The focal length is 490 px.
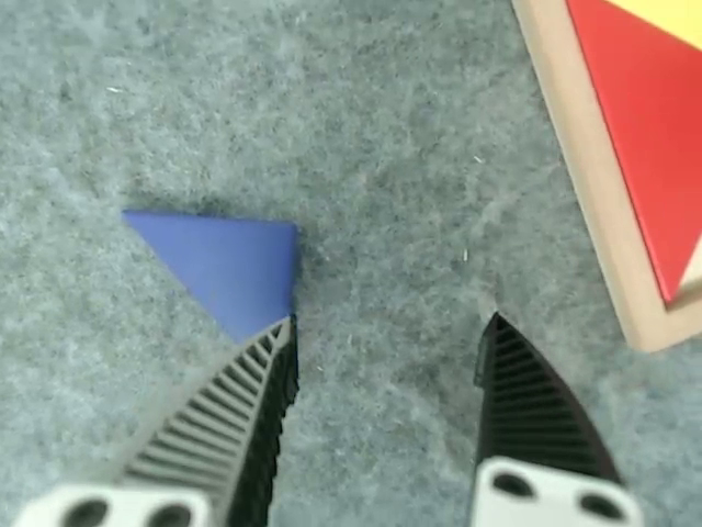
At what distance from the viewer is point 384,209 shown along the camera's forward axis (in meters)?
0.15

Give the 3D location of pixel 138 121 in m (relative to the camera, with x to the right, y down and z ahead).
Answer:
(-0.061, -0.041, 0.143)

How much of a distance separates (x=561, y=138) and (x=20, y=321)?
16.8 cm

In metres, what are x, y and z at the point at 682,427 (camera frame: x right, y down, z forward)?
(0.107, 0.052, 0.159)

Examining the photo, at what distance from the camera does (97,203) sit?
0.14m

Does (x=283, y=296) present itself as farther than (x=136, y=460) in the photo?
Yes

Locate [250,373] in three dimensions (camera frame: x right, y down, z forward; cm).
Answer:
(-2.1, 2.3, 10.5)

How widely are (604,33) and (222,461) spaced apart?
0.475 ft

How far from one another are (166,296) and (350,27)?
95mm

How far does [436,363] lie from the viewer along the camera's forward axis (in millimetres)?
153

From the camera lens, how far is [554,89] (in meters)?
0.14

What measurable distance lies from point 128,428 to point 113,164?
0.08 m

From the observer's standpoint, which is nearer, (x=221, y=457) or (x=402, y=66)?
(x=221, y=457)

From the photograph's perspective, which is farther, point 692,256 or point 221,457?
point 692,256

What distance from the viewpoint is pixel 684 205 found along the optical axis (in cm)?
14.3

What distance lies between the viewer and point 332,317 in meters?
0.15

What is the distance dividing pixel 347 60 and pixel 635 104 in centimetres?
8.3

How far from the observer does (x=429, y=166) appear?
14.8 cm

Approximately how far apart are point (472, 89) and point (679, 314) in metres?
0.09

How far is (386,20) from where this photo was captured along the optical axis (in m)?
0.14

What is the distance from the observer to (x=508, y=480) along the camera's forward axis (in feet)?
0.26
